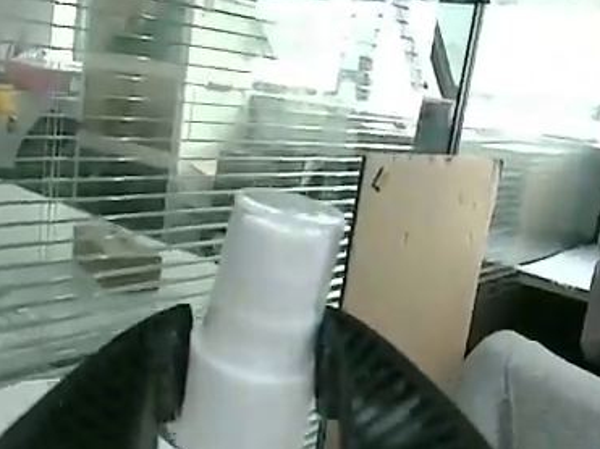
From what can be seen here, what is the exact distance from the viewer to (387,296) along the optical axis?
1210 millimetres

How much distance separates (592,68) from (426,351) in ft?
2.607

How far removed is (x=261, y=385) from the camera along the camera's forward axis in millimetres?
128

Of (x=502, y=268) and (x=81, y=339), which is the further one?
(x=502, y=268)

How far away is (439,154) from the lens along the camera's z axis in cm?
125.2

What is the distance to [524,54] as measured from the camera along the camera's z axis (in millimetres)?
1420

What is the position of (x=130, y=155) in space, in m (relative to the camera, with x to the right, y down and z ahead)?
(-0.192, -0.078, 0.819)

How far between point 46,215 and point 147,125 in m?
0.155

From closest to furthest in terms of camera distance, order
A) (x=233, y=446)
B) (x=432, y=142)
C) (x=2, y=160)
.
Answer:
(x=233, y=446)
(x=2, y=160)
(x=432, y=142)

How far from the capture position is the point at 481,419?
510mm

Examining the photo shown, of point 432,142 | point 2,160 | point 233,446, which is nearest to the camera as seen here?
point 233,446

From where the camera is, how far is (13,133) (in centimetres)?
70.6

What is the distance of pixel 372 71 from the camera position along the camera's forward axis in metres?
1.103

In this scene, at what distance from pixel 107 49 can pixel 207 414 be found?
69.7 centimetres

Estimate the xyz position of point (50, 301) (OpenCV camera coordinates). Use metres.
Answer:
(-0.274, 0.084, 0.792)

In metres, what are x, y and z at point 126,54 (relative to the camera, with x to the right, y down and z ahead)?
(-0.187, -0.185, 0.784)

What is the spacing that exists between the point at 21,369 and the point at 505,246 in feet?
3.630

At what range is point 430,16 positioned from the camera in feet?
3.855

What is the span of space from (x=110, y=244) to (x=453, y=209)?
0.692 meters

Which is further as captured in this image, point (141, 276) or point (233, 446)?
point (141, 276)

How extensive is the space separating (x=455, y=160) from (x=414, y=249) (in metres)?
0.178

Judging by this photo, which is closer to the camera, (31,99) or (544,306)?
(31,99)

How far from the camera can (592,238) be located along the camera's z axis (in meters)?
1.924
